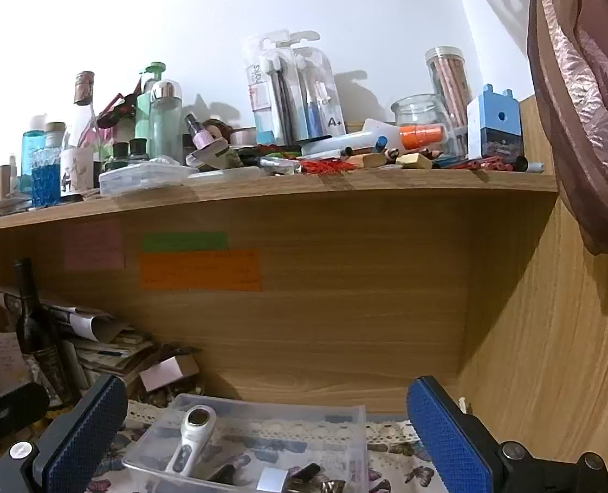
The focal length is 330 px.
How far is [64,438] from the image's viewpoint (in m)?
0.060

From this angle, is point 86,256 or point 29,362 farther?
point 86,256

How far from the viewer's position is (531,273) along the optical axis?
0.285 m

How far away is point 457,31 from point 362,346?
546 mm

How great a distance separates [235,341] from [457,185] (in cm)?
40.1

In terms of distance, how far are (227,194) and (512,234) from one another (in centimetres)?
30.7

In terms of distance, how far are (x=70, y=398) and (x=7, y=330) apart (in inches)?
8.36

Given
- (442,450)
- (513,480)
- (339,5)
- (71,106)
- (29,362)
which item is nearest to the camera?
(513,480)

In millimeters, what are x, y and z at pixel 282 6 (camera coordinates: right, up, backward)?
(-21, 405, -453)

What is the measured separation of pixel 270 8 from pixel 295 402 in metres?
0.659

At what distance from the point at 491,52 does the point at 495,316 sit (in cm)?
38.8

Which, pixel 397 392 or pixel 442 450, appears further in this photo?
pixel 397 392

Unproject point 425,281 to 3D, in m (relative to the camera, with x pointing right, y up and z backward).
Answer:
(0.179, -0.048, -0.467)

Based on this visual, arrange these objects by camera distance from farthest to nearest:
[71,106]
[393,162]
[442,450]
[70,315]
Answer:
[71,106] → [70,315] → [393,162] → [442,450]

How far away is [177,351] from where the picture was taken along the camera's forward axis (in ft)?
1.523

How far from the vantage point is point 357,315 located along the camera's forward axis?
0.483 metres

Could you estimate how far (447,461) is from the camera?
7.6 cm

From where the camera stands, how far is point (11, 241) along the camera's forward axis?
45.0 cm

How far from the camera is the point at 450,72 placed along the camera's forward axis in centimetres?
36.3

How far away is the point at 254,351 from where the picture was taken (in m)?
0.504

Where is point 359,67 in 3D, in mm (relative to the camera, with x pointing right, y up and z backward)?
(91, 277, -459)

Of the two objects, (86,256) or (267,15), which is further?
(86,256)

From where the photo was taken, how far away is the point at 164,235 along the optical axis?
1.622ft
